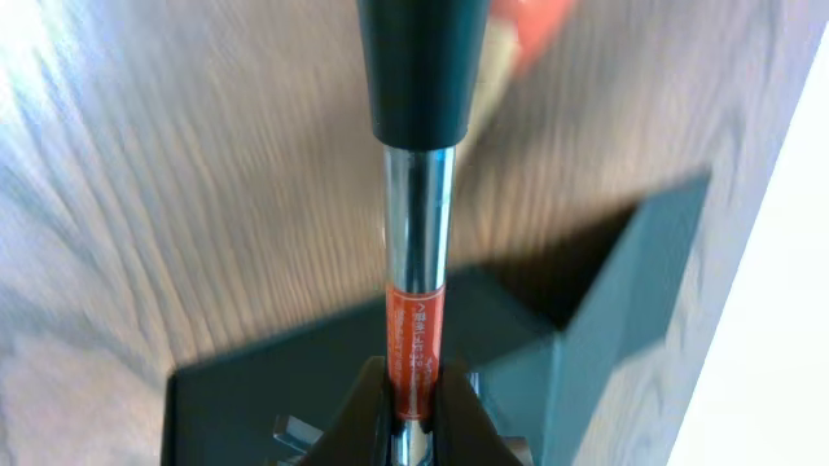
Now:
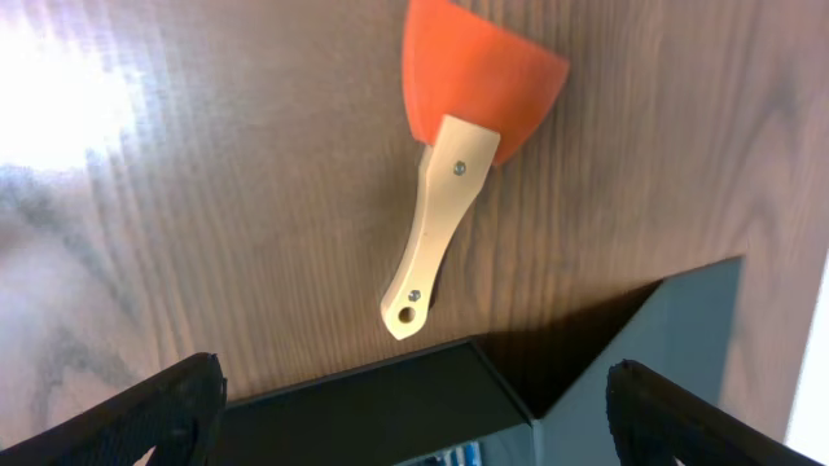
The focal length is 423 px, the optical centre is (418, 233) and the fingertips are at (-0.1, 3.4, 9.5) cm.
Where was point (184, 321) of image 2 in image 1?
[163, 268]
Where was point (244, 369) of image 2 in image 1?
[236, 313]
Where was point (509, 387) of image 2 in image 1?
[522, 310]
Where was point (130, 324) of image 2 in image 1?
[94, 276]
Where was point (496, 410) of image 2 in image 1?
[512, 331]
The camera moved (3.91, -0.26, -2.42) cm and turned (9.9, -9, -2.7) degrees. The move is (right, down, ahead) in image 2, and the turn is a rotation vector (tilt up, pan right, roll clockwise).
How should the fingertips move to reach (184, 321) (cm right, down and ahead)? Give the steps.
Same point in image 1: (163, 268)
Lens distortion: small
Without the rotation = (163, 268) rotated by (-9.9, 9, 2.7) degrees = (238, 328)
Disparity in x = 238 - 184 = 54 px
Pixels from centre = 238 - 418 = -180 px
Depth = (focal length · move right - pixels from centre · move ahead) / disparity = (423 · 3.91 - (-180) · (-2.42)) / 54 = (1653.93 - 435.6) / 54 = 1218.33 / 54 = 22.6 cm
Right of the camera ≈ -12.7 cm
Down from the camera ≈ 4.7 cm
From the fingertips = (right, down, depth) - fingertips = (-12.7, 4.7, 22.6) - (-0.1, 3.4, 9.5) = (-12.6, 1.3, 13.1) cm
Between the fingers? no
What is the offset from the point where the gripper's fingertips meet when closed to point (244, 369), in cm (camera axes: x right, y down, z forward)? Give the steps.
Same point in image 1: (236, 313)
Lens distortion: small
Without the rotation = (236, 313) rotated by (-9.9, 9, 2.7) degrees = (299, 378)
Disparity in x = 299 - 244 = 55 px
Pixels from centre = 299 - 418 = -119 px
Depth = (focal length · move right - pixels from centre · move ahead) / disparity = (423 · 3.91 - (-119) · (-2.42)) / 55 = (1653.93 - 287.98) / 55 = 1365.95 / 55 = 24.8 cm
Right of the camera ≈ -10.3 cm
Down from the camera ≈ 8.0 cm
From the fingertips = (right, down, depth) - fingertips = (-10.3, 8.0, 24.8) - (-0.1, 3.4, 9.5) = (-10.2, 4.6, 15.3) cm
Between the fingers? no
